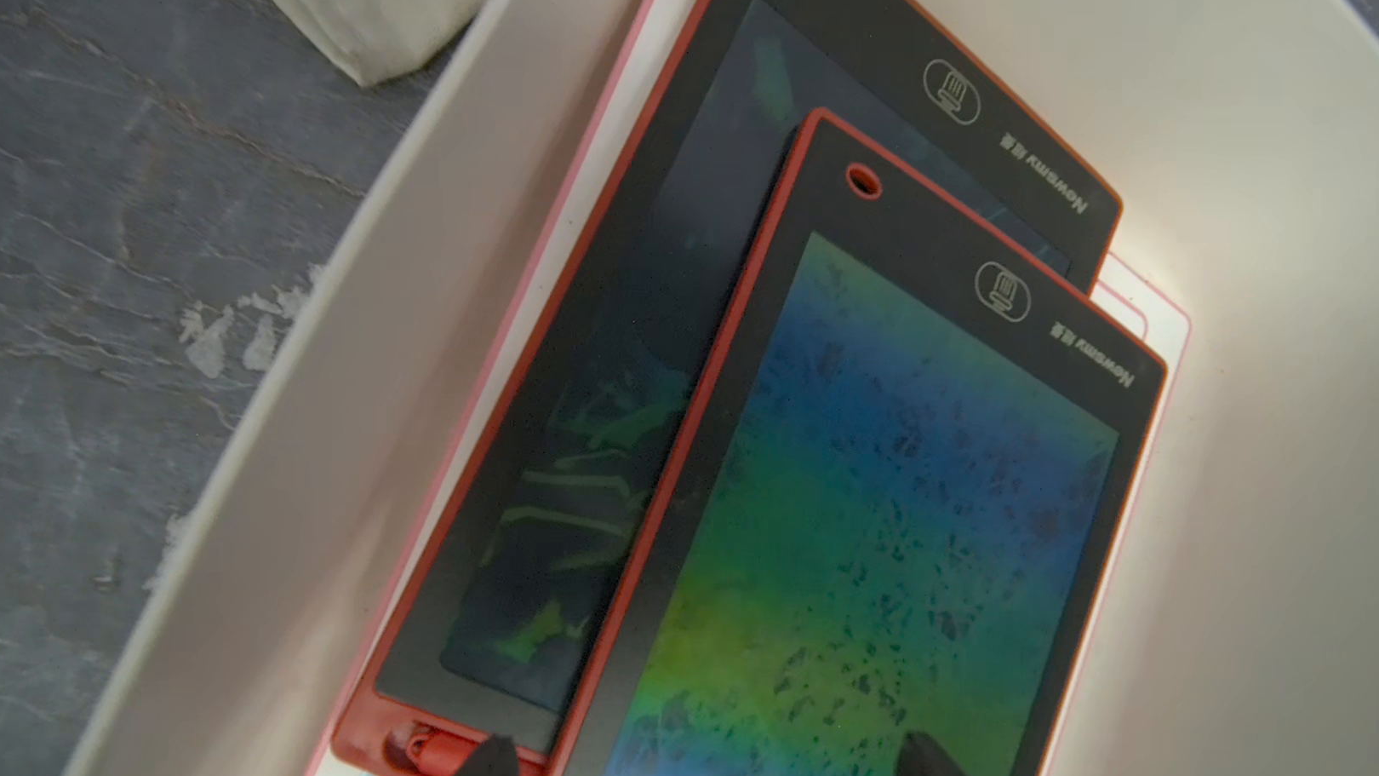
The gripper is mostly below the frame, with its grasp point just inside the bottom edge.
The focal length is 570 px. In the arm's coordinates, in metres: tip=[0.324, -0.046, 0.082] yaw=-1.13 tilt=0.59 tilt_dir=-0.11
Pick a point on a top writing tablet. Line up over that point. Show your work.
Top writing tablet: pixel (866, 562)
Going straight down, the gripper lands at: (634, 679)
Gap right in the picture: about 0.063 m
Gap up in the picture: about 0.022 m
Picture right, in the arm's axes = (cos(yaw), sin(yaw)) = (cos(-1.13), sin(-1.13)) = (0.427, -0.904)
Picture up, in the arm's axes = (-sin(yaw), cos(yaw)) = (0.904, 0.427)
Move = gap right * picture right + gap up * picture up = 0.063 * (0.427, -0.904) + 0.022 * (0.904, 0.427) = (0.047, -0.048) m
Goal = tip + move = (0.324, -0.046) + (0.047, -0.048) = (0.371, -0.094) m
Length of the move = sqrt(0.047^2 + (-0.048)^2) = 0.067 m
Lined up before moving (within 0.02 m)? 0.067 >= 0.02, so no
